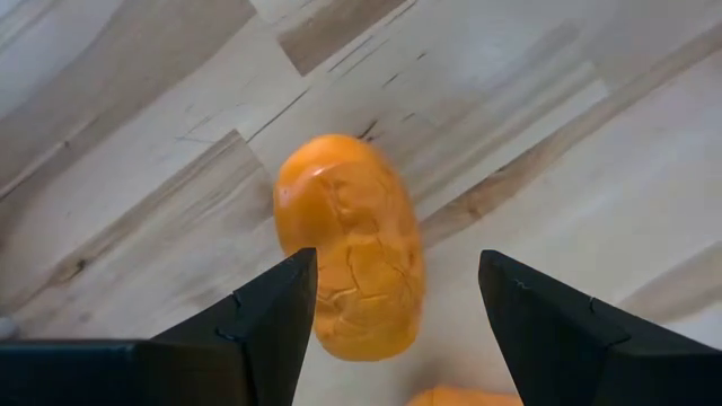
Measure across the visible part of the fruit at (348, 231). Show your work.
Real span: about 8.6 cm
Edges: (313, 140), (396, 353)
Span in pixels = sqrt((396 - 313)^2 + (353 - 140)^2) = 229 px
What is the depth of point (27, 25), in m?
0.163
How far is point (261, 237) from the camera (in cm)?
18.3
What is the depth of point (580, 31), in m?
0.165
